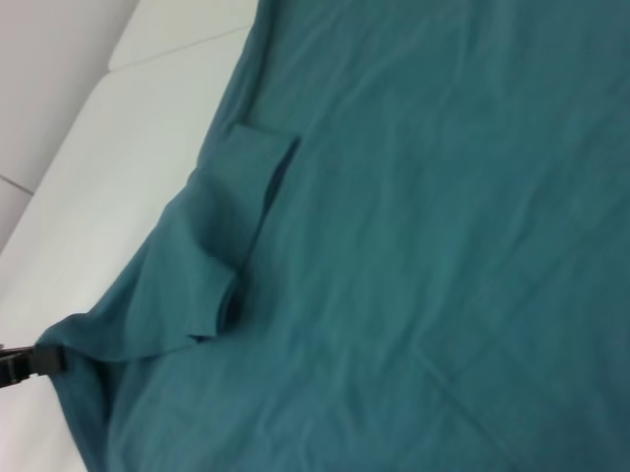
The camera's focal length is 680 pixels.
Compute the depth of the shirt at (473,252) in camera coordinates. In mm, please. approx. 319 mm
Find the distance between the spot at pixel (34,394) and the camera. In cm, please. approx. 58.3 cm
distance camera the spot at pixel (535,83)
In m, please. approx. 0.341 m
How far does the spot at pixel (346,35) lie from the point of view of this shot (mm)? approx. 492 mm
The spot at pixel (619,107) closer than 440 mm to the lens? yes
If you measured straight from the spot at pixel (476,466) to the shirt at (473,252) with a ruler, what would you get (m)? approx. 0.098 m
